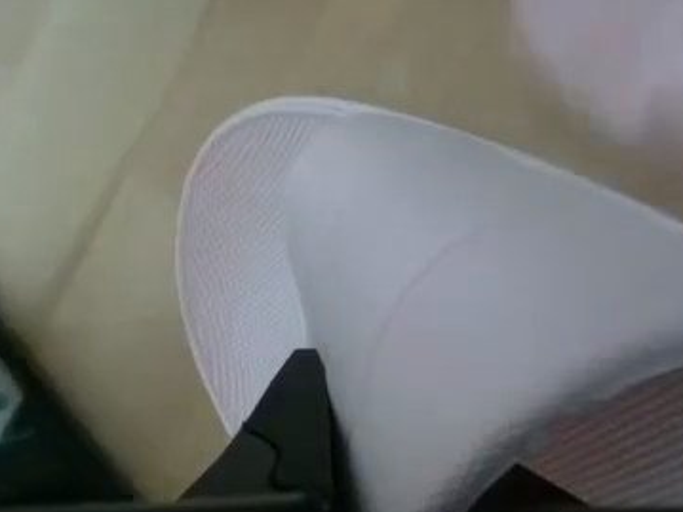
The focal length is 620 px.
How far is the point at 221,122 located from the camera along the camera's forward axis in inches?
10.34

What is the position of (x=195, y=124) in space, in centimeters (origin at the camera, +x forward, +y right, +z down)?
(26.9, -6.5, -5.8)

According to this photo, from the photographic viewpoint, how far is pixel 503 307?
0.269 ft

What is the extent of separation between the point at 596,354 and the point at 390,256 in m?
0.037

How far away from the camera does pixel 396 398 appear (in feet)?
0.258

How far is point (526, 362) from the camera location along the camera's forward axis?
2.91 inches

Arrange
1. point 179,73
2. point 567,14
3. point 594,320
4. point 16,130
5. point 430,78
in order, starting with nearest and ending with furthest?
point 594,320 < point 567,14 < point 430,78 < point 179,73 < point 16,130

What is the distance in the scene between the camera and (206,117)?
10.46 inches

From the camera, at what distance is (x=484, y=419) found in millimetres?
71

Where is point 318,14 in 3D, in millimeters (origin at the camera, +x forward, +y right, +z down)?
(244, -9, -94)

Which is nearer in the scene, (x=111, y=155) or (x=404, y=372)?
(x=404, y=372)

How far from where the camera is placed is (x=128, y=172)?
285 millimetres

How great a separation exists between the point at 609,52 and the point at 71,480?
0.263 meters

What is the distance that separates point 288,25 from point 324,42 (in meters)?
0.019

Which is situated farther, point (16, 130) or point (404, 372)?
point (16, 130)

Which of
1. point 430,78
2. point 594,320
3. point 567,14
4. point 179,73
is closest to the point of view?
point 594,320

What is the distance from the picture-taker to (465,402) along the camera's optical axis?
0.073m

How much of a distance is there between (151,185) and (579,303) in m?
0.235

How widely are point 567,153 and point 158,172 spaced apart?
172 millimetres

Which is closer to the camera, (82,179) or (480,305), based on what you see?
(480,305)

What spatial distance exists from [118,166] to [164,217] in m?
0.038

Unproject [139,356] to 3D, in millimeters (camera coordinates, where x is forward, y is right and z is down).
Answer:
(283, -96, 48)

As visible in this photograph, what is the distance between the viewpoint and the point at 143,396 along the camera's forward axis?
282 millimetres
